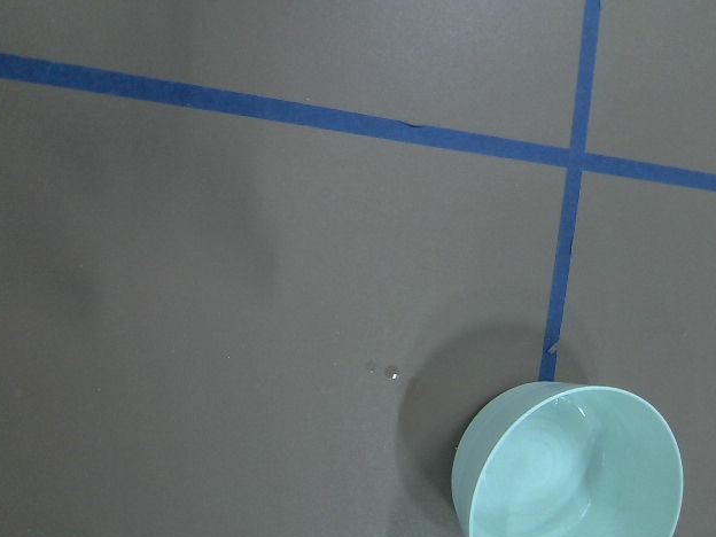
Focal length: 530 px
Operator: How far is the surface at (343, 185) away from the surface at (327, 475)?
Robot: about 0.145 metres
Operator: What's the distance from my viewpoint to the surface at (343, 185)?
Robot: about 0.256 metres
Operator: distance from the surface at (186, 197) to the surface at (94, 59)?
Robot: about 0.068 metres
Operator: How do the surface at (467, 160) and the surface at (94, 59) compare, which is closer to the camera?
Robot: the surface at (94, 59)
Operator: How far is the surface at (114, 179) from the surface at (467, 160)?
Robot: about 0.167 metres
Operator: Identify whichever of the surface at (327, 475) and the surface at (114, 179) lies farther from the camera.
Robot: the surface at (327, 475)
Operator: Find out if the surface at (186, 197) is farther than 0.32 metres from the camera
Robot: no
